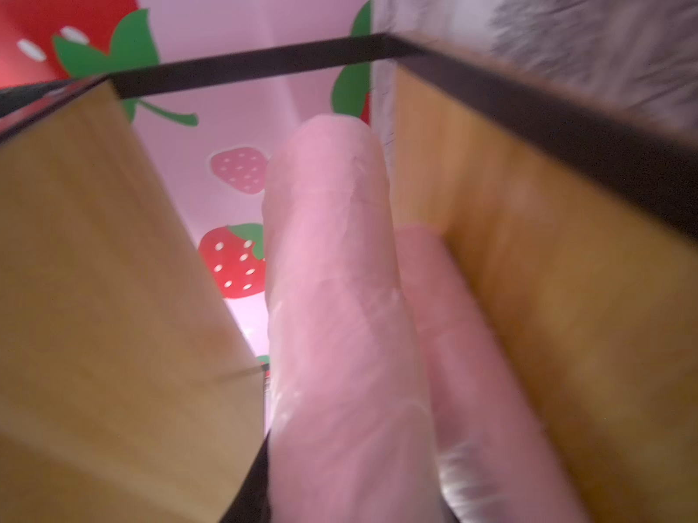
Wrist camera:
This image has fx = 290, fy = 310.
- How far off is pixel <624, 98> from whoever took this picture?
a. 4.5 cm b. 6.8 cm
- b
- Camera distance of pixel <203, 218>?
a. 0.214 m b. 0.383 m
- b
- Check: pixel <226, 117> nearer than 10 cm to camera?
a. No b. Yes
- a
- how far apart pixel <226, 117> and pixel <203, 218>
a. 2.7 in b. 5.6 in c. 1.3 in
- b
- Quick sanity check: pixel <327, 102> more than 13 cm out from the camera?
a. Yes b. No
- a
